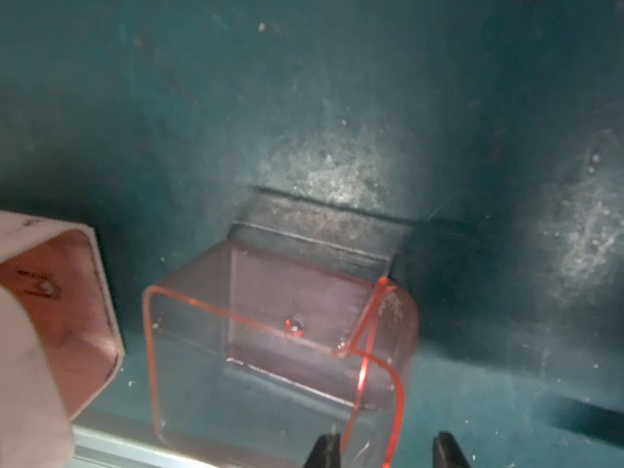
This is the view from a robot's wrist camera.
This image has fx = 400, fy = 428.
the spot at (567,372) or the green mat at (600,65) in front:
The green mat at (600,65)
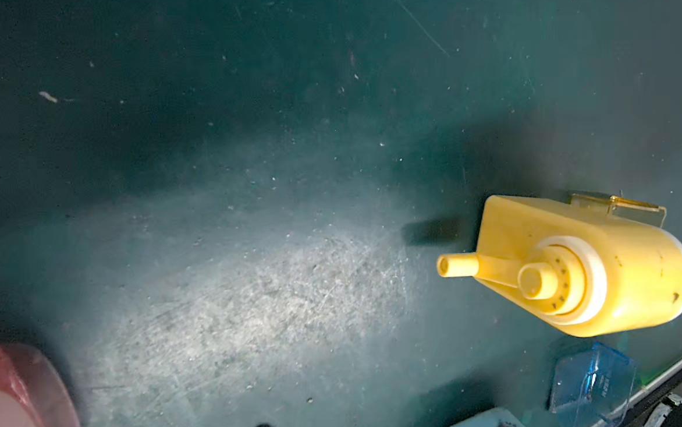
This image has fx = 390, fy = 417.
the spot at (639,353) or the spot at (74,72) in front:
The spot at (74,72)
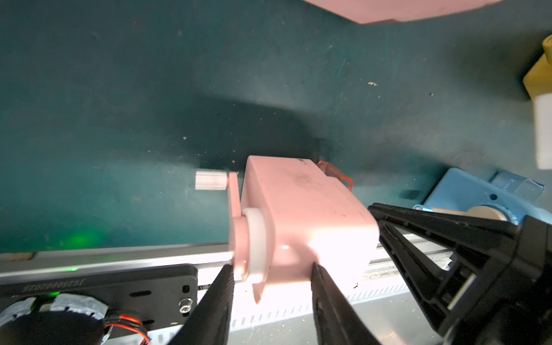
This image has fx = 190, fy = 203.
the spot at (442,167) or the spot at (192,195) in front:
The spot at (192,195)
